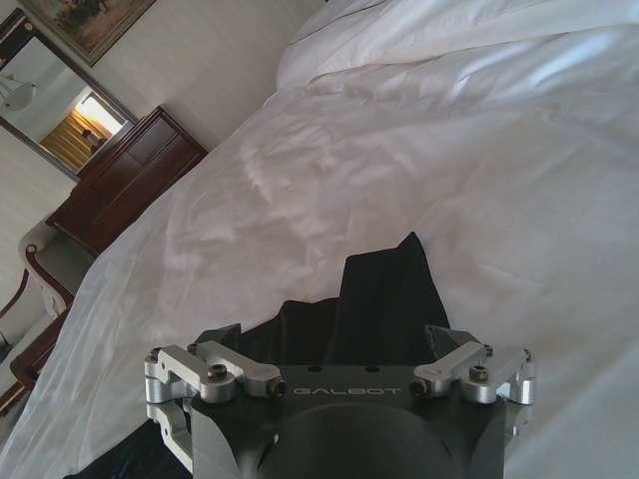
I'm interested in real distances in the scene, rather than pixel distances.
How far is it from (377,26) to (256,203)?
1.285 ft

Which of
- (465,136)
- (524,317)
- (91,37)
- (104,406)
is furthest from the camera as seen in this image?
(91,37)

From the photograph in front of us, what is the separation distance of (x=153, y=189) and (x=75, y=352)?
223.5 centimetres

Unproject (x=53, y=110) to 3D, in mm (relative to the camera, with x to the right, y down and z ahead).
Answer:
(-1960, -994, 2897)

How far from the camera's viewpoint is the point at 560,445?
186 mm

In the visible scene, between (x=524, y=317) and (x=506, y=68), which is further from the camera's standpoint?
(x=506, y=68)

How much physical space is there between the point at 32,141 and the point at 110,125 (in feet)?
1.833

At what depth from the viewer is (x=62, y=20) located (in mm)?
2744

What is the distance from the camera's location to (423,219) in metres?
0.372

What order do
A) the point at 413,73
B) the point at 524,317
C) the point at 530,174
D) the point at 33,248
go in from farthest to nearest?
the point at 33,248
the point at 413,73
the point at 530,174
the point at 524,317

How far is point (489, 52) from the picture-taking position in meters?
0.489

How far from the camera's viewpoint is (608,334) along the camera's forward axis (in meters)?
0.200

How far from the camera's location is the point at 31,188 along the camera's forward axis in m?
3.046

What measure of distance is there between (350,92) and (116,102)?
2.796 m

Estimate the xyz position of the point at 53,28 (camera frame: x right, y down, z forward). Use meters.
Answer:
(-1.855, -1.521, 2.744)

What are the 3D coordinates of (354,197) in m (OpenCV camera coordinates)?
(0.049, -0.058, 0.491)

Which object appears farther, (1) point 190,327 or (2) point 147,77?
(2) point 147,77

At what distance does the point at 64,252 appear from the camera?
2.871 metres

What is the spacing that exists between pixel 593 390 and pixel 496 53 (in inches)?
16.86

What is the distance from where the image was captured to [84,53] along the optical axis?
2.846 metres

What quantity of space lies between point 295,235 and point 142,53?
3108 mm

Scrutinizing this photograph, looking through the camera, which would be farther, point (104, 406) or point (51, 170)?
point (51, 170)

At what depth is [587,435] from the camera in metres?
0.182
